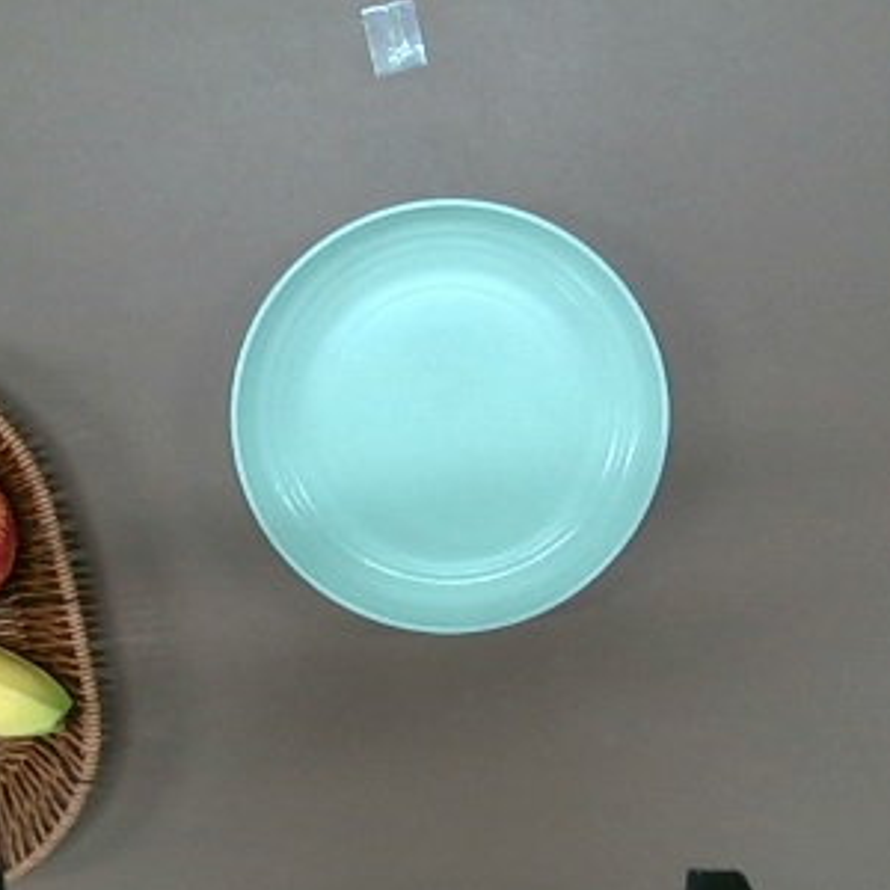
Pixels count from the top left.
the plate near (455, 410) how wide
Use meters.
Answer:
I'd estimate 0.196 meters.
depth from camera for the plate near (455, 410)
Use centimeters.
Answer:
The plate near (455, 410) sits about 53.5 centimeters away.
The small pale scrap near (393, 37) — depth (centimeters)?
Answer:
50.8 centimeters, roughly.
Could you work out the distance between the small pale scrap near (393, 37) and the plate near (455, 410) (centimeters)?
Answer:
Around 16.9 centimeters, point to point.
